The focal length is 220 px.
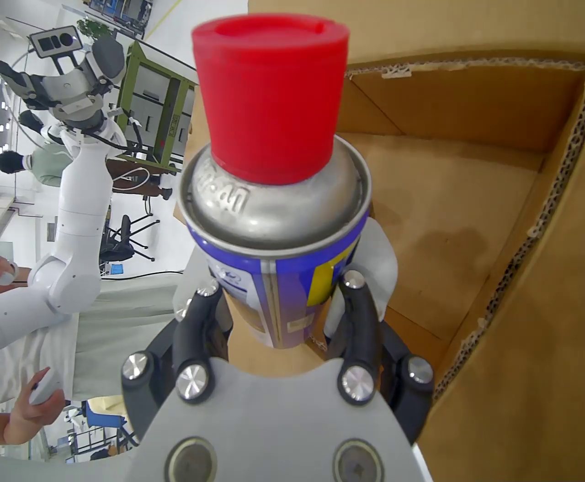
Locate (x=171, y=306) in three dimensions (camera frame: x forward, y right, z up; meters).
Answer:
(0.661, -0.337, -0.228)

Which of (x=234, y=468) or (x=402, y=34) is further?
(x=402, y=34)

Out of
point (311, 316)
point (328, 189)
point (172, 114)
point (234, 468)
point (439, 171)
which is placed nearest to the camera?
point (234, 468)

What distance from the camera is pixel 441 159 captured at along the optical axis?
0.809 feet

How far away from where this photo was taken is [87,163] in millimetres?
379

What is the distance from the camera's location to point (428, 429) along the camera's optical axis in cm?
12.4

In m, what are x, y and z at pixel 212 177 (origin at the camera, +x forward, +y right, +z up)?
(0.065, -0.021, 0.016)

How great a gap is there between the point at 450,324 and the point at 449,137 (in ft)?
0.699

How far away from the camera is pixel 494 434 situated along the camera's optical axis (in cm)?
9.1

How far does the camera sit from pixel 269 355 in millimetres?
225

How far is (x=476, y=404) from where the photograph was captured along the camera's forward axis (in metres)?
0.104

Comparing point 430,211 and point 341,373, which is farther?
point 430,211

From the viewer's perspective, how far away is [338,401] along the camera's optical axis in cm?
5.4

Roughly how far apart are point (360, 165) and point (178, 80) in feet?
5.949

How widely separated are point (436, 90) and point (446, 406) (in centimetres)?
21.2

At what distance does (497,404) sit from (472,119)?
205mm

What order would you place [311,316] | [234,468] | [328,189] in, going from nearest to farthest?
1. [234,468]
2. [328,189]
3. [311,316]

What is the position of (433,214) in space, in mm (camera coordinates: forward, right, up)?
(253, 182, 21)

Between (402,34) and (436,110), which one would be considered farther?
(436,110)

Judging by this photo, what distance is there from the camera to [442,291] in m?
0.245

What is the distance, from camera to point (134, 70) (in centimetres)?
125.3

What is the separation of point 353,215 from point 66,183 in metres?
0.523

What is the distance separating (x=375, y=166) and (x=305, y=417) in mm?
316
